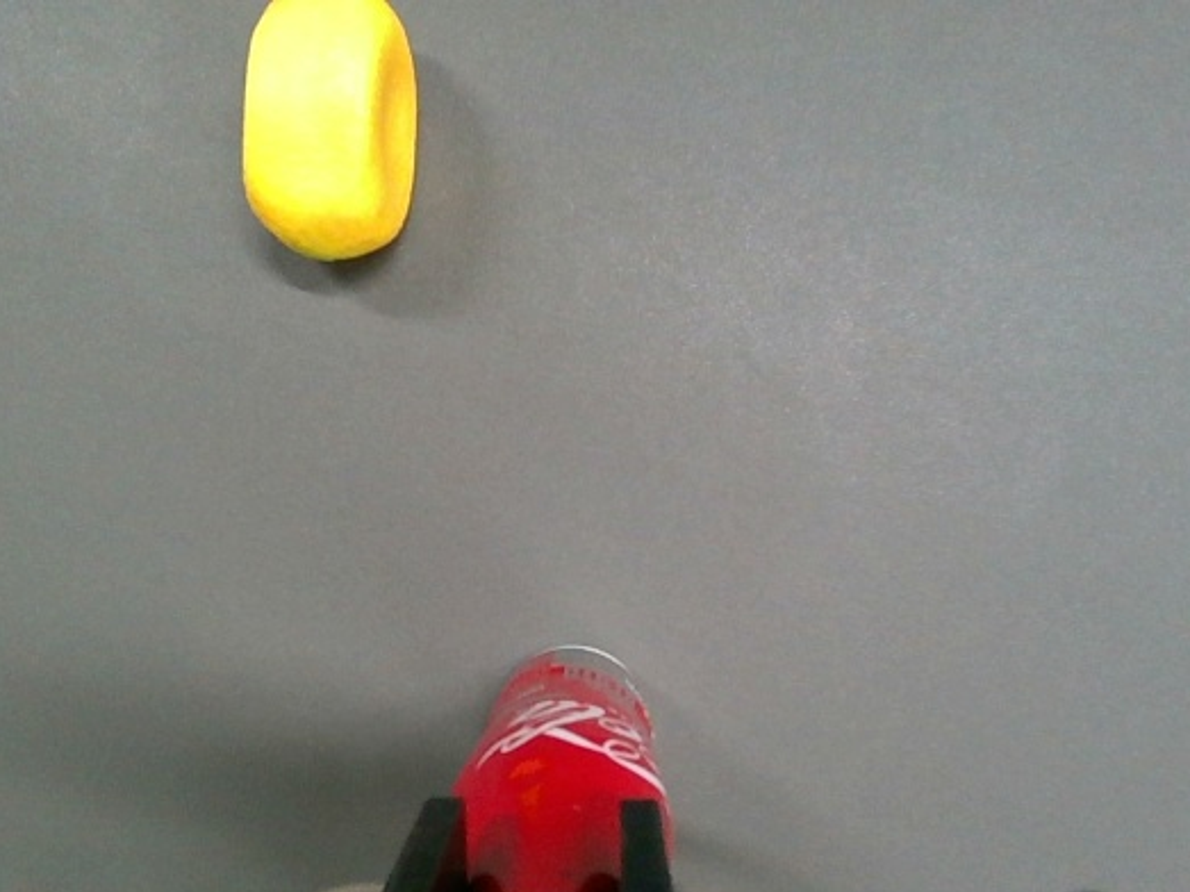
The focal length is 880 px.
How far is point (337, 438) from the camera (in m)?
0.294
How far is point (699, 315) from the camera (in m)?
0.292
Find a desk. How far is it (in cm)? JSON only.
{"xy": [938, 410], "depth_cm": 29.4}
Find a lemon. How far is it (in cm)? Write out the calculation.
Location: (326, 126)
Edges: (242, 130), (417, 130)
Apparent size = 417 - 242 = 175 px
True size ~ 5.2 cm
Distance from the camera = focal length * true size / apparent size = 880 * 5.2 / 175 = 26.1 cm
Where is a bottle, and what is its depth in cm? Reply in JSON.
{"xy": [563, 761], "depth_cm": 16.9}
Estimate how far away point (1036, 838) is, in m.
0.303
